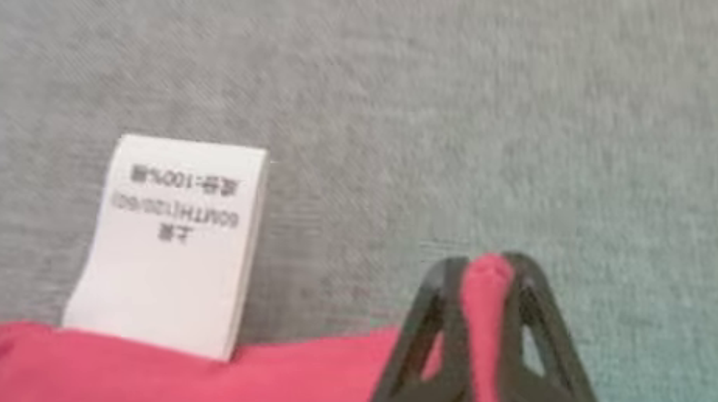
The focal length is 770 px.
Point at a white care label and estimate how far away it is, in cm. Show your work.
Pixel: (170, 246)
Opposite edges: (146, 342), (188, 141)
Apparent size = √((188 - 146)² + (342 - 141)²) = 205 px
True size ≈ 3.1 cm
Distance = focal length × true size / apparent size = 770 × 3.1 / 205 = 11.6 cm
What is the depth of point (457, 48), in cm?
16.1
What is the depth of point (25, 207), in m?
0.137
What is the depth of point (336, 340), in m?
0.118
